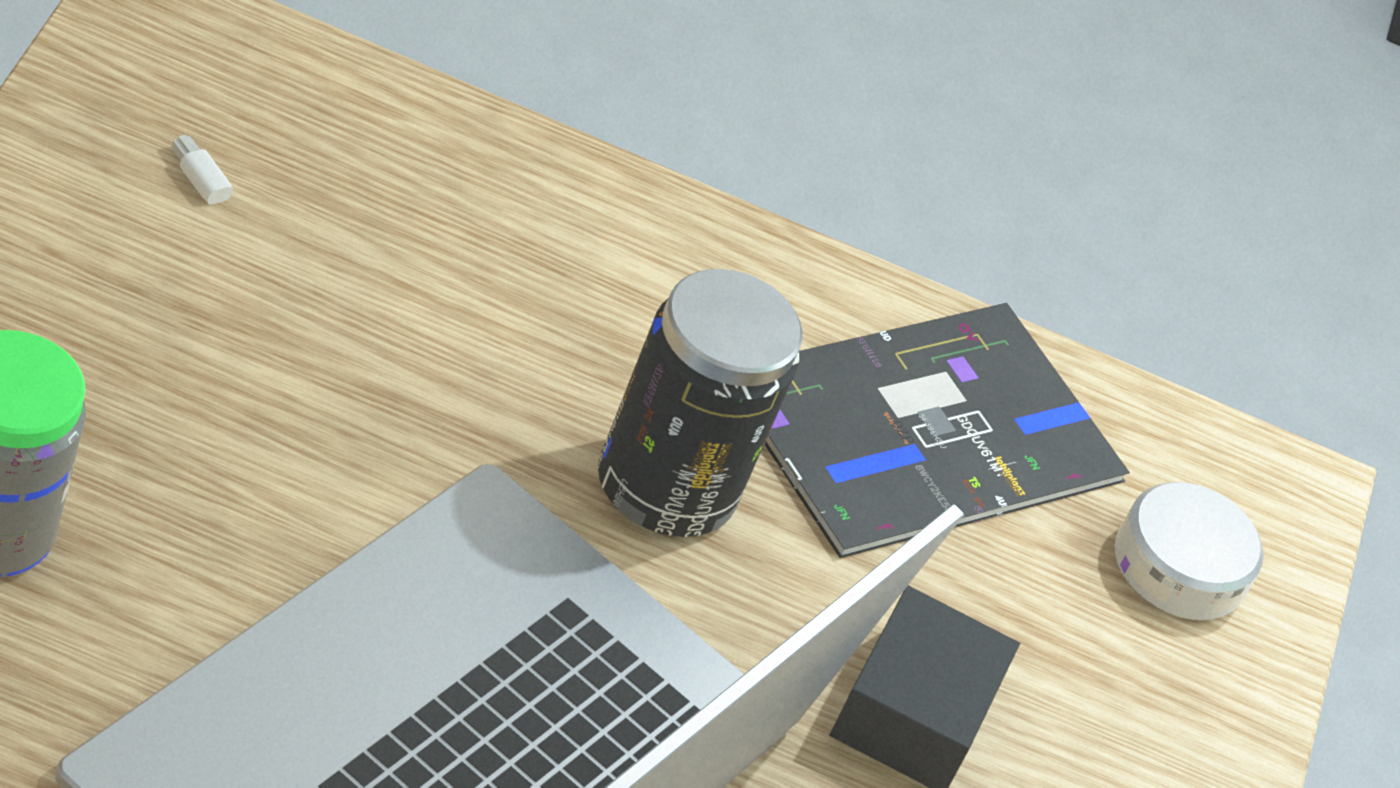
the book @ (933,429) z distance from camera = 2.3 metres
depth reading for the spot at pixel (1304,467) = 2.4 metres
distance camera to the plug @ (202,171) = 2.3 metres
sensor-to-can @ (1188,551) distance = 2.3 metres
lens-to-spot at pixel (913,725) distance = 2.1 metres
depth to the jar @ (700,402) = 2.1 metres
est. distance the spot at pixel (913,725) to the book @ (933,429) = 0.3 metres
